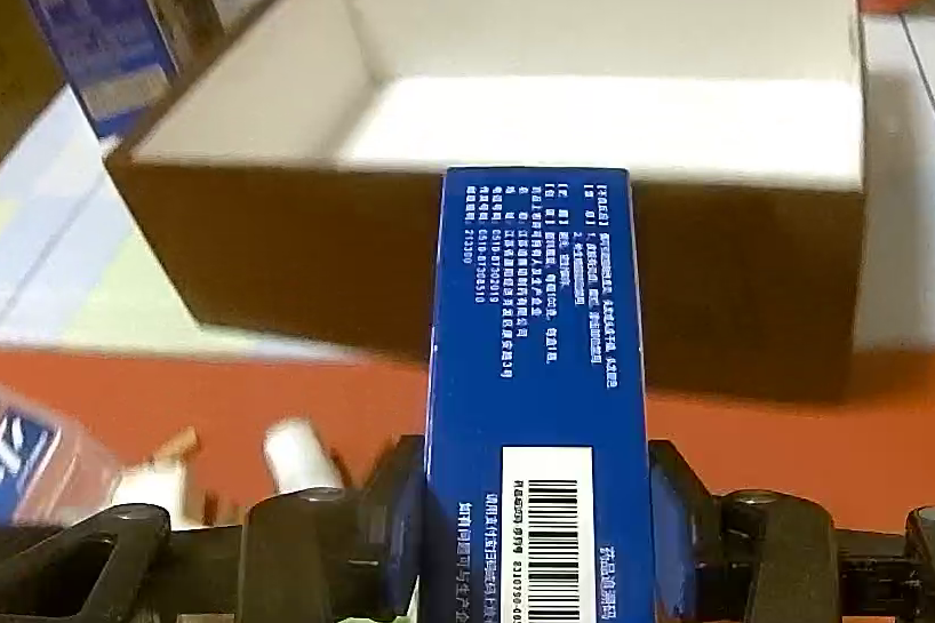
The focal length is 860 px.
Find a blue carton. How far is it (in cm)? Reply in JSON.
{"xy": [535, 575], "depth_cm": 11.5}
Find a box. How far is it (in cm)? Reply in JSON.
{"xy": [694, 54], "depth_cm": 51.8}
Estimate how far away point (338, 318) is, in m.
0.403
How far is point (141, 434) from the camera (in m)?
0.405
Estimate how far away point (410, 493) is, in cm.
11.4
